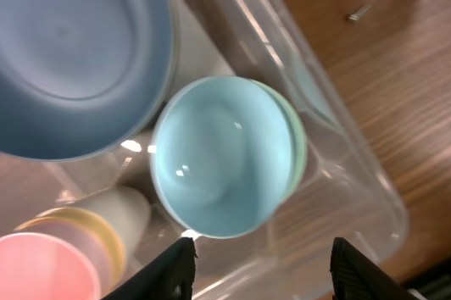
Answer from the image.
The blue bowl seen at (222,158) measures eleven centimetres across.
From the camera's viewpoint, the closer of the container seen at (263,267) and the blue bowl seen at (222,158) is the blue bowl.
